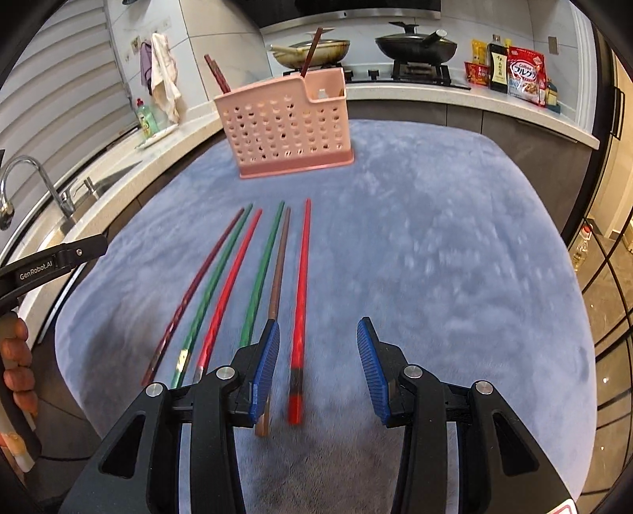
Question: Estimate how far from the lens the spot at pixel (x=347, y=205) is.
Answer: approx. 27.8 centimeters

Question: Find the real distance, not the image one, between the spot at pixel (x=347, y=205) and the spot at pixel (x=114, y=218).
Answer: approx. 48.2 centimeters

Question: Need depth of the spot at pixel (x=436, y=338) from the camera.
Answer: approx. 16.0 centimeters

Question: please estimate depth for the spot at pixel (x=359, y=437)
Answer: approx. 12.6 centimeters

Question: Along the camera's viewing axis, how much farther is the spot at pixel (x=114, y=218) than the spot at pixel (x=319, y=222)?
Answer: approx. 11.9 centimeters

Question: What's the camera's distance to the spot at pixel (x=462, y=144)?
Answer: approx. 36.2 centimeters

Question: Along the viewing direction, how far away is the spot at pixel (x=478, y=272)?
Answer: approx. 18.7 centimeters

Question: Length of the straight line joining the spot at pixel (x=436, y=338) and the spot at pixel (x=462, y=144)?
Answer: approx. 39.2 centimeters

